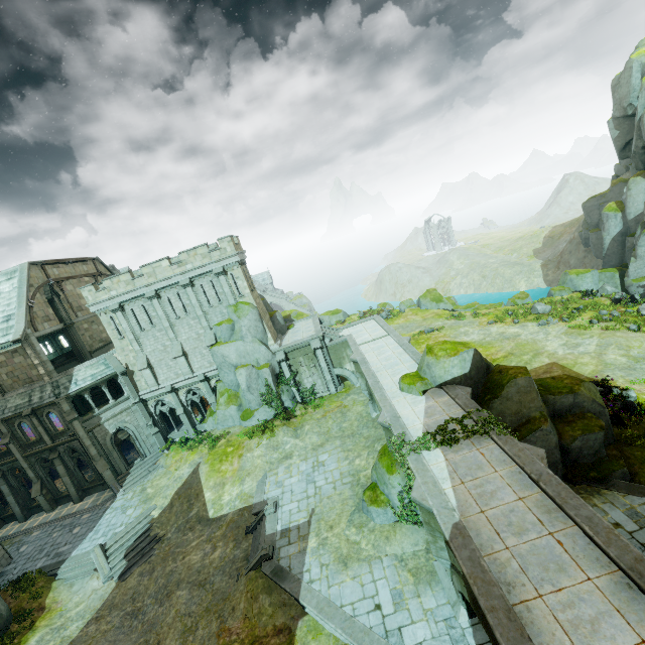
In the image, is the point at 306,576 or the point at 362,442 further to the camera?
the point at 362,442

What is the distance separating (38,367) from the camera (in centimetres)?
2662

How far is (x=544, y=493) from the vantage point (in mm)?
10344

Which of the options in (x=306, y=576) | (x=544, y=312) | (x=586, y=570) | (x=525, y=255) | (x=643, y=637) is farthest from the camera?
(x=525, y=255)

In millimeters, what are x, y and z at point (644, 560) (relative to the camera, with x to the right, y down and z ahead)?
(7796, 5771, 7809)

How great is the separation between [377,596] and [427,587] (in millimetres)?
2153

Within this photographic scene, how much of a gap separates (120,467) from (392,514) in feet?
83.4

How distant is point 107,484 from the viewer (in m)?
27.6

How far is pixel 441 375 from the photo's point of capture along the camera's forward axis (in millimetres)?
17703

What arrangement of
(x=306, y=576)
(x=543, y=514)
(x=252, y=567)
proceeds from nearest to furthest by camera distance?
(x=543, y=514) < (x=306, y=576) < (x=252, y=567)

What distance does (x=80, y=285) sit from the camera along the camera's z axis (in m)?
34.2

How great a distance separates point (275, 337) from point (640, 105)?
135 ft

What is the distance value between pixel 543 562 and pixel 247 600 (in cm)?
1416

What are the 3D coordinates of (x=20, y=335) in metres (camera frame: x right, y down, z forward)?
(-23.87, 1.00, 25.50)

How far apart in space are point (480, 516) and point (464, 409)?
5.57m

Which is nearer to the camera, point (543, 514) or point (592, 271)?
point (543, 514)

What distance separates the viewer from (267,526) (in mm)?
19016

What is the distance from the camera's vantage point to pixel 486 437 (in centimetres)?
1322

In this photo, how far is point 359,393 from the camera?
29828 mm

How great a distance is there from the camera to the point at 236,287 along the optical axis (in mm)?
29125

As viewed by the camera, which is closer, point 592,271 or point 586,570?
point 586,570

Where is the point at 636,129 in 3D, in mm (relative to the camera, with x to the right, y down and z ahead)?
(30359, -18664, 31188)

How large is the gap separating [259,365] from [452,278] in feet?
193
